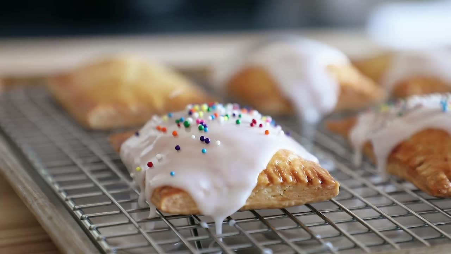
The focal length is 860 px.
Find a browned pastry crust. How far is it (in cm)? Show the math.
Position in the image: (268, 188)
Opposite edges: (117, 150), (338, 185)
Span in the image = sqrt((338 - 117)^2 + (185 - 150)^2) = 224 px
True span ≈ 9.5 cm
Distance from the camera = focal length * true span / span in the image = 860 * 9.5 / 224 = 36.5 cm
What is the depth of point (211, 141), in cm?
37.1
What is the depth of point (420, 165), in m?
0.395
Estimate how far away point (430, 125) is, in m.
0.412
